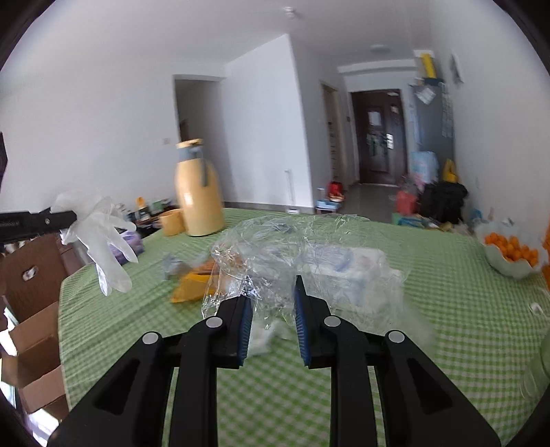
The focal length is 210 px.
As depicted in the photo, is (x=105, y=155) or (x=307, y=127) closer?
(x=105, y=155)

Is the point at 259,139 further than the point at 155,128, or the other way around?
the point at 259,139

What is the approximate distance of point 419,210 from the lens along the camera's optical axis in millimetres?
1638

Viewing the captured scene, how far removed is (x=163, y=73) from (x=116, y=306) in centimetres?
323.2

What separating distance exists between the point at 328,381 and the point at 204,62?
397.9 centimetres

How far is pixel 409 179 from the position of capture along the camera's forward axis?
11.426 ft

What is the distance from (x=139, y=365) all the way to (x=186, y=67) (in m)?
3.688

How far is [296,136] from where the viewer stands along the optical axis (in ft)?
8.937

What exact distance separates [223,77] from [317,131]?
194.3 centimetres

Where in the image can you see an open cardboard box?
(34,327)

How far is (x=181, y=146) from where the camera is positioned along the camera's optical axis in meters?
0.608

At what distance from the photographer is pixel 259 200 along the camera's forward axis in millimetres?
3599

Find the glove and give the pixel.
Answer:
(103,237)

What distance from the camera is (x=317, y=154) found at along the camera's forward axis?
2968 millimetres

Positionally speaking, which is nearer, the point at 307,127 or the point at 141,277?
the point at 141,277

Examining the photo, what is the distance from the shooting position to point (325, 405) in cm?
15.5

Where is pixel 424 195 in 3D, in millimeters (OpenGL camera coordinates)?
(1358, 285, -1537)

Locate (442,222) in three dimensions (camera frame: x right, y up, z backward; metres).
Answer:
(1.342, 0.041, -1.283)

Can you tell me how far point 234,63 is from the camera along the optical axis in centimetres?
277.0
